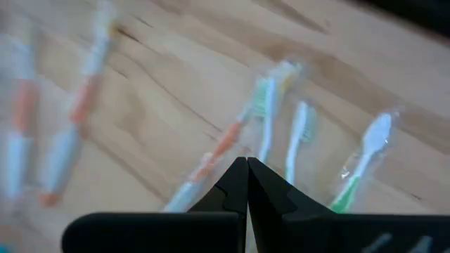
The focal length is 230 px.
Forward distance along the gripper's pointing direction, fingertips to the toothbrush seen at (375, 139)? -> 5.4 centimeters
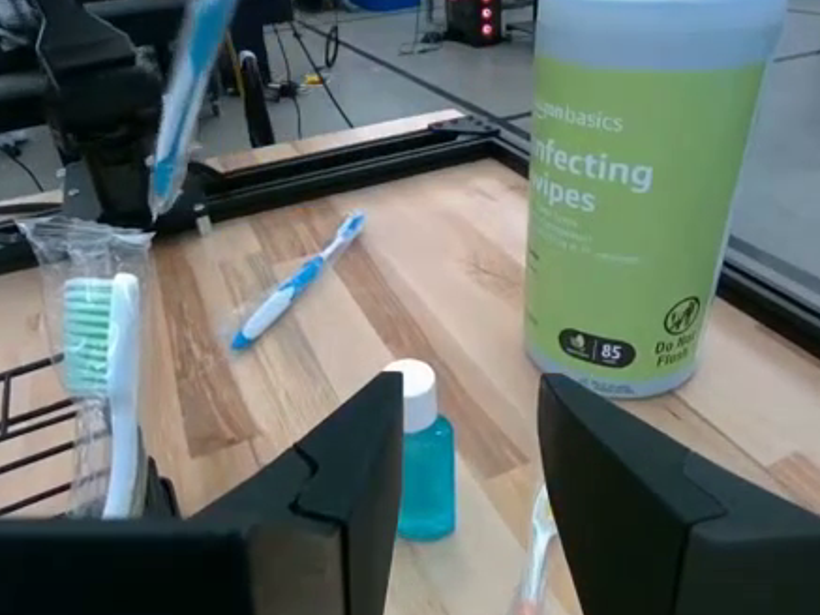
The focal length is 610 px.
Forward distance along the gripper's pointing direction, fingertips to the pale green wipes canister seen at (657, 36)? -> 16.6 centimeters
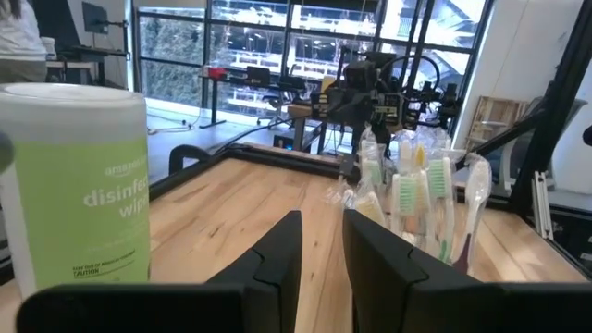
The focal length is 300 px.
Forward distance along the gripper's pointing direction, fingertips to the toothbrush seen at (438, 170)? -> 11.8 centimeters
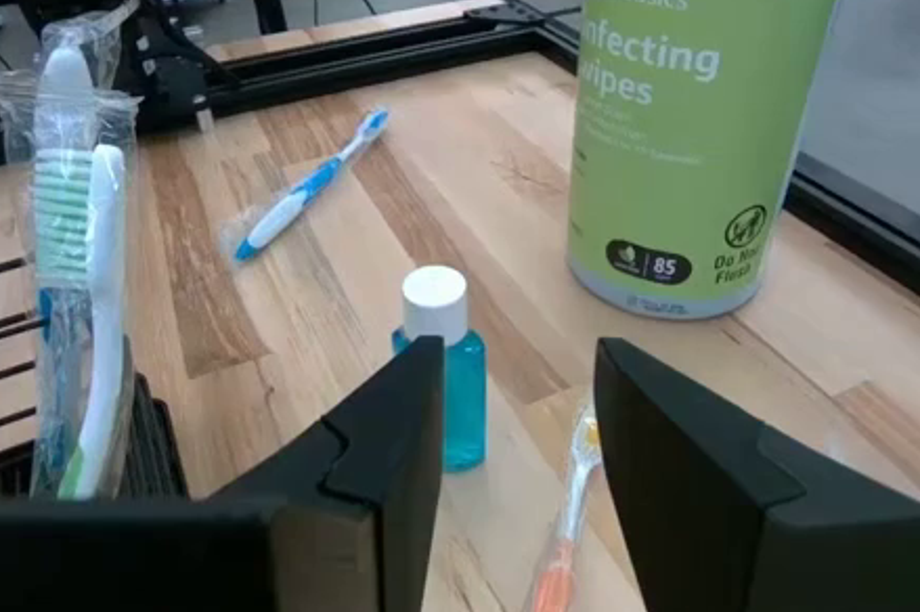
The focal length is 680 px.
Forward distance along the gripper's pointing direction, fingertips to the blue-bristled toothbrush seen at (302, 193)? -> 33.2 centimeters
